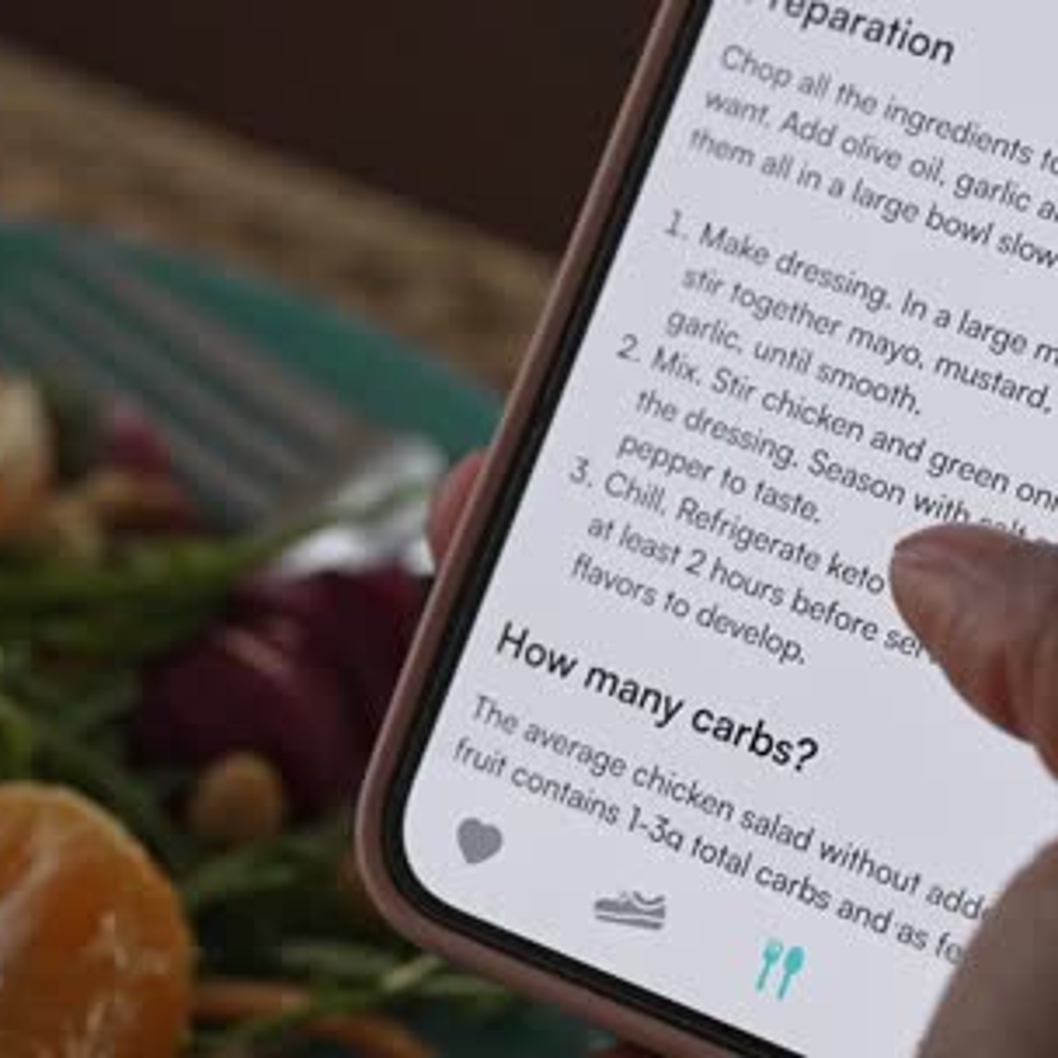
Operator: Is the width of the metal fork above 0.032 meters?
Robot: No.
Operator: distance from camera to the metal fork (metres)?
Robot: The metal fork has a depth from the camera of 0.697 meters.
